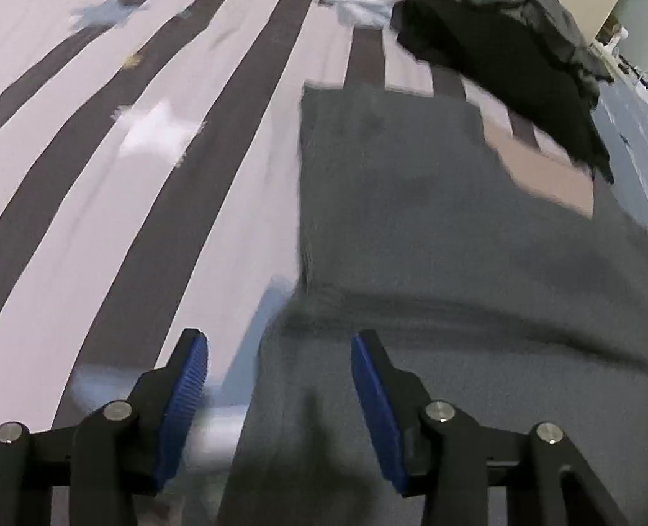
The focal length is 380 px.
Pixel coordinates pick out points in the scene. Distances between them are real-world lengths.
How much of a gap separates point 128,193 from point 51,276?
7.2cm

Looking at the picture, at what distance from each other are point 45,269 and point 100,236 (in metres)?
0.04

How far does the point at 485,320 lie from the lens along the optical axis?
9.34 inches

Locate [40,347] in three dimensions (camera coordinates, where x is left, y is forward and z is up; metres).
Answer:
(0.146, 0.156, -0.048)

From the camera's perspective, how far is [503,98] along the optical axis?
39.5 cm

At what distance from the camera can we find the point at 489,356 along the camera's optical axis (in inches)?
9.04

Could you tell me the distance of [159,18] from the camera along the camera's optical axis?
0.32 m

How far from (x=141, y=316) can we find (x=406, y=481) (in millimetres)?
161

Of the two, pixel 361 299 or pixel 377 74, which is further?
pixel 377 74

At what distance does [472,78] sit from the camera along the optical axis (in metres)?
0.40

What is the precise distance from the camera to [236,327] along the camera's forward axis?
0.646 feet

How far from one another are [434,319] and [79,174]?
246 mm

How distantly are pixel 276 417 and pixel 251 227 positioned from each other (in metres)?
0.11

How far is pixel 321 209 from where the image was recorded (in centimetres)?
24.8

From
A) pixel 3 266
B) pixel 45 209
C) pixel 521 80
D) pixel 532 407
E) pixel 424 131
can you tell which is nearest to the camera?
pixel 3 266

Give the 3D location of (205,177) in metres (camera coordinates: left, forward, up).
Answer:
(0.076, 0.236, 0.055)

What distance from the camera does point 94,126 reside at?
0.755 ft

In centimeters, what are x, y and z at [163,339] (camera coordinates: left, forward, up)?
(8.1, 18.1, -4.0)

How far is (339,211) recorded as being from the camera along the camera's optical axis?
252 mm

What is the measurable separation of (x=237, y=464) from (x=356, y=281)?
12.3 centimetres

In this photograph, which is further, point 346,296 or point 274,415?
point 346,296

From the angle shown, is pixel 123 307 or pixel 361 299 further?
pixel 361 299

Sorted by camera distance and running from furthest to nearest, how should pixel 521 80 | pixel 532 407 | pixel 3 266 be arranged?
pixel 521 80 > pixel 532 407 > pixel 3 266
